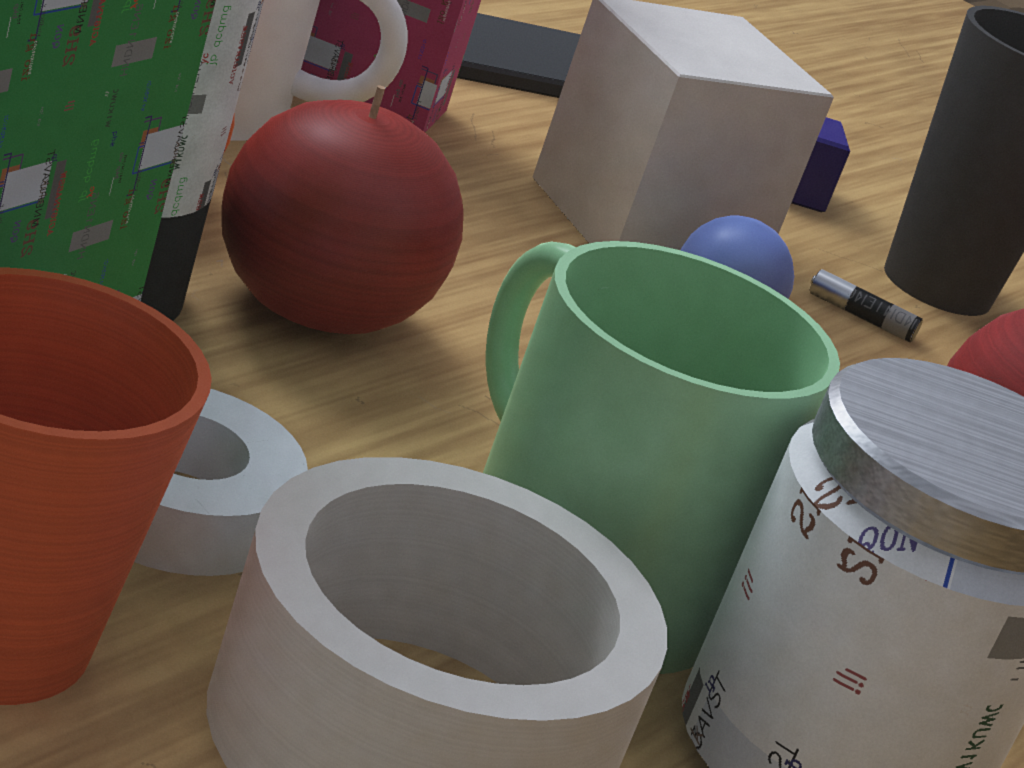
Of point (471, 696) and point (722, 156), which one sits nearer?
point (471, 696)

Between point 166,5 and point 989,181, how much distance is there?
1.303 ft

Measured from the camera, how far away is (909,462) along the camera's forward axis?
48.1 cm

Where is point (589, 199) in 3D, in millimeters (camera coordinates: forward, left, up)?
(800, -29, 70)

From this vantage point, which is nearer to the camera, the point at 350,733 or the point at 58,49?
the point at 350,733

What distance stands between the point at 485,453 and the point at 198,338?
0.312ft

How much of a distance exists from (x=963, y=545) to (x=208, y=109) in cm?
25.8

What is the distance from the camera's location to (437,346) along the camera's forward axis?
69.0 centimetres

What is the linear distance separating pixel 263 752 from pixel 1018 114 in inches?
17.95

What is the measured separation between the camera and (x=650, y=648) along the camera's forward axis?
48.6 cm

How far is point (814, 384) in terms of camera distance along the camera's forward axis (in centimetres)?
53.9

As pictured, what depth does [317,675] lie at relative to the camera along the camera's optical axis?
1.485ft

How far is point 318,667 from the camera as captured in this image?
0.452 m

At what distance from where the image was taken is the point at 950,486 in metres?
0.477

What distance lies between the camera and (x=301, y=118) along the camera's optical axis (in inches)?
25.50

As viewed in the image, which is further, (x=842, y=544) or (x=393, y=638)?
(x=393, y=638)

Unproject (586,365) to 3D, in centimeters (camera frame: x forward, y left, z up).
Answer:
(53.0, -1.9, 0.5)
